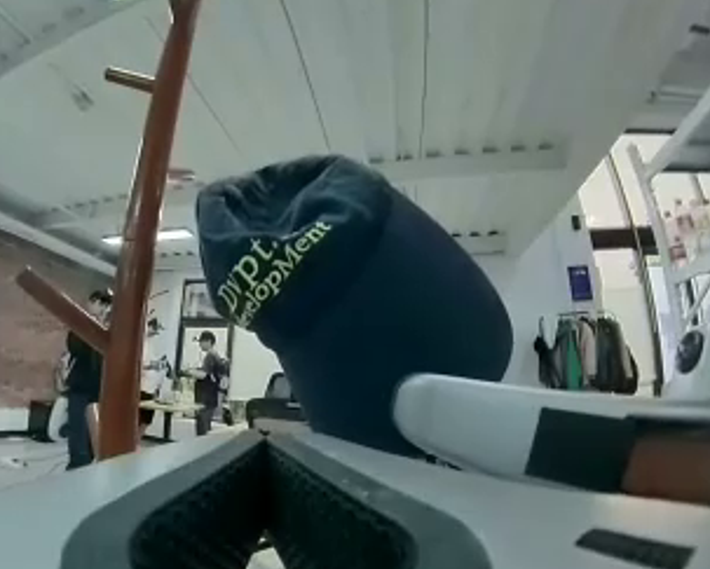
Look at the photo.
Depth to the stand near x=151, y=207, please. 251 millimetres.
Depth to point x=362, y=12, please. 1495 millimetres.
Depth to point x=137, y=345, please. 229 millimetres.
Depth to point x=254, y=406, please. 1627 millimetres.
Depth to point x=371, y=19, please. 1539 millimetres.
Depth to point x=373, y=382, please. 142 millimetres.
